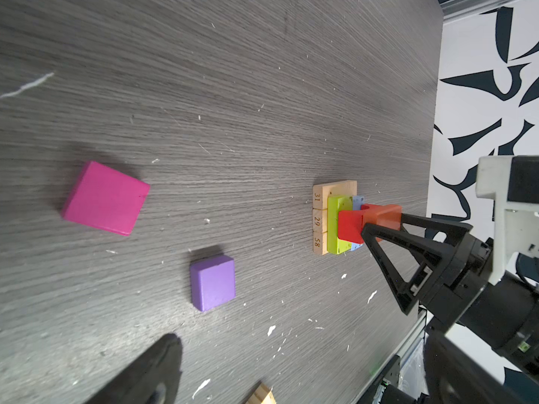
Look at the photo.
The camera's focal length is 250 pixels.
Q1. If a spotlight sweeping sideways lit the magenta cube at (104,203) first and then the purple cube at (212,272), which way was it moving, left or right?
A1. Right

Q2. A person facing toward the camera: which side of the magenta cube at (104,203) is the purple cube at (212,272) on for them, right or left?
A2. Left

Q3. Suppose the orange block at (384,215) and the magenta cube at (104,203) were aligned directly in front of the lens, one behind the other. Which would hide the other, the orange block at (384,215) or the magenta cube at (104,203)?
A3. The magenta cube

